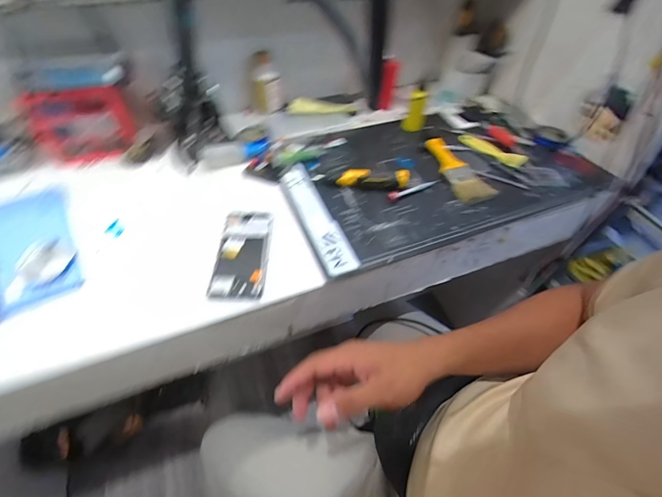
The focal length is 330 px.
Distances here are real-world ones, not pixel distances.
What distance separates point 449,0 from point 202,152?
0.56 metres

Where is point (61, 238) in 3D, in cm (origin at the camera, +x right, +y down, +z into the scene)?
(-37.9, -1.4, 47.0)

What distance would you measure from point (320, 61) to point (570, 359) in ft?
2.24

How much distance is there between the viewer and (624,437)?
195mm

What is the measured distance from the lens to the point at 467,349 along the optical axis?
358 mm

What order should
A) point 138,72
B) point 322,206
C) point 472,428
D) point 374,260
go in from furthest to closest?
point 138,72
point 322,206
point 374,260
point 472,428

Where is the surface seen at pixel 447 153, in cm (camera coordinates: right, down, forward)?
(21.9, -18.0, 63.0)

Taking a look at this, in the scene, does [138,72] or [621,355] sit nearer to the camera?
[621,355]

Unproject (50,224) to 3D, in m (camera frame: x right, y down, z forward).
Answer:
(-0.405, -0.035, 0.484)

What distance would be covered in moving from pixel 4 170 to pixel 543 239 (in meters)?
0.93

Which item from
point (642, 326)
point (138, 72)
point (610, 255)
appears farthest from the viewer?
point (610, 255)

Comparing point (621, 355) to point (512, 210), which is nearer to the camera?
point (621, 355)

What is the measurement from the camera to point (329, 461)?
0.53 meters

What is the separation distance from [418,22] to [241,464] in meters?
0.96

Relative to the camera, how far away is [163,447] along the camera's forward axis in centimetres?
93.8

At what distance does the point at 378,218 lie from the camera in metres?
0.54

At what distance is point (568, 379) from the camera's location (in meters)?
0.25

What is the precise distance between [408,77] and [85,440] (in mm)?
1176

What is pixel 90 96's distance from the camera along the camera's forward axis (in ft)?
1.68

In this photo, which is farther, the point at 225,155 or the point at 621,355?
the point at 225,155

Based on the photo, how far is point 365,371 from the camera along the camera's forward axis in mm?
336

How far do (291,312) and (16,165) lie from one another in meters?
0.50

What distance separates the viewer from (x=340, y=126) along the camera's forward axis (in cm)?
70.4
